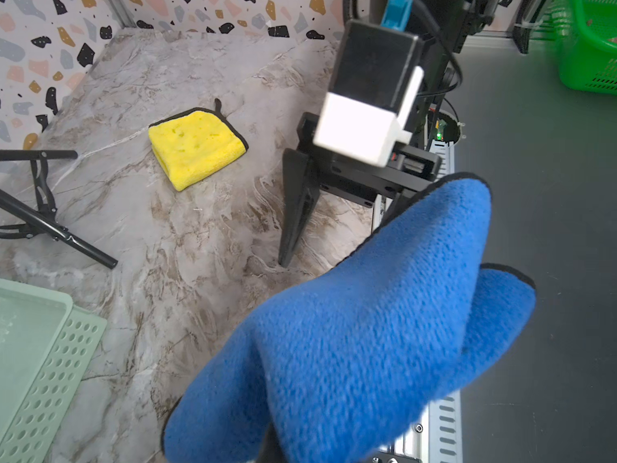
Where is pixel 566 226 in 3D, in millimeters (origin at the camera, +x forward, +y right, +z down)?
(441, 421, -7)

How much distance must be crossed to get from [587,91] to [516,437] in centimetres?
64.5

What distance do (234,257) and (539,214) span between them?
0.51m

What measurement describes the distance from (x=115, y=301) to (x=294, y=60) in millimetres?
597

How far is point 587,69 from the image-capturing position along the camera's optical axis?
525 mm

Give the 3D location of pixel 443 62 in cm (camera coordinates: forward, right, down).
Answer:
(23.6, 11.5, -13.5)

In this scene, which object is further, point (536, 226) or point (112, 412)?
point (536, 226)

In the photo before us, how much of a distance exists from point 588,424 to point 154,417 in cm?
54.6

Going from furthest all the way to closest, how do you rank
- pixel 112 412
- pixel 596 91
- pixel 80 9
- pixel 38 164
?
pixel 80 9 > pixel 596 91 > pixel 38 164 > pixel 112 412

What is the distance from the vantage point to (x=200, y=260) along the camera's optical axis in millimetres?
443

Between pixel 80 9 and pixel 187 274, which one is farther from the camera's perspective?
pixel 80 9

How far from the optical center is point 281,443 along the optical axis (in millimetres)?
63

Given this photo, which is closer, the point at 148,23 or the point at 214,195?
the point at 214,195

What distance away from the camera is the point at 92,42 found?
713 mm

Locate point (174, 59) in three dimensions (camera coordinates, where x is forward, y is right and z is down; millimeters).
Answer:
(677, -329, -394)

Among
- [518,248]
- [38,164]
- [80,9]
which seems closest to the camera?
[518,248]

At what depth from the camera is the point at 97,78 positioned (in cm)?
65.8

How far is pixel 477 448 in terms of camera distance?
1.051 ft

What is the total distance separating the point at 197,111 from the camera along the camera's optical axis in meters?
0.56

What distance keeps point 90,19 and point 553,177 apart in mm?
1092

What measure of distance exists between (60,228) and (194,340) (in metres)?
0.25

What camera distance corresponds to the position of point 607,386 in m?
0.34

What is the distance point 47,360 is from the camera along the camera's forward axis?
320mm
